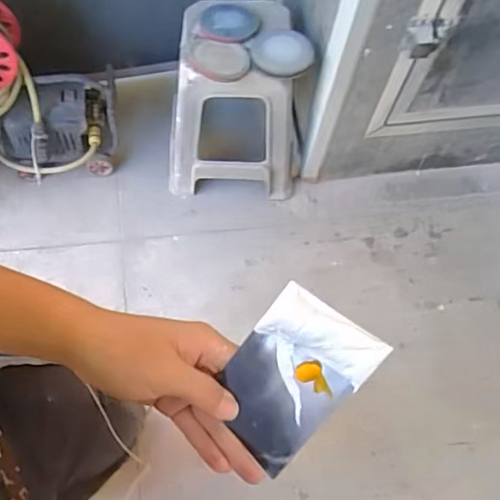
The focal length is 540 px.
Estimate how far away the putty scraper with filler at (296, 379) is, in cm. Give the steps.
Opposite edges: (345, 316), (239, 441)
Real span ≈ 10.8 cm
Apparent span = √((345 − 239)² + (441 − 316)²) = 164 px
Distance = focal length × real span ÷ apparent span = 540 × 10.8 ÷ 164 = 35.6 cm
